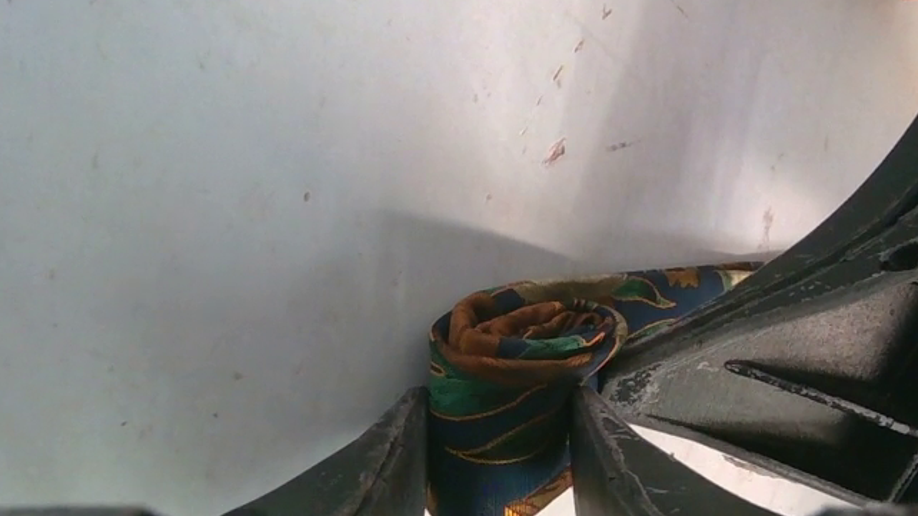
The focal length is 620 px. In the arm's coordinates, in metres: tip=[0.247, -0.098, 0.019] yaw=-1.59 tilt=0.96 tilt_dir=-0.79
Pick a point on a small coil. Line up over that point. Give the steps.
Small coil: at (516, 343)
Where the gripper would land: (500, 395)
Error right in the picture ≈ -0.007 m, after correcting for the viewing angle (in raw pixels, the point is right of the landing spot)
Error up in the picture ≈ 0.018 m
Picture right, in the arm's axes = (cos(yaw), sin(yaw)) = (cos(-1.59), sin(-1.59)) = (-0.019, -1.000)
Picture up, in the arm's axes = (-sin(yaw), cos(yaw)) = (1.000, -0.019)
Move = error right * picture right + error up * picture up = -0.007 * (-0.019, -1.000) + 0.018 * (1.000, -0.019) = (0.018, 0.007) m
Goal = tip + move = (0.247, -0.098) + (0.018, 0.007) = (0.265, -0.091) m
Length of the move = sqrt(0.018^2 + 0.007^2) = 0.019 m
Already lined up (within 0.02 m)? 0.019 < 0.02, so yes
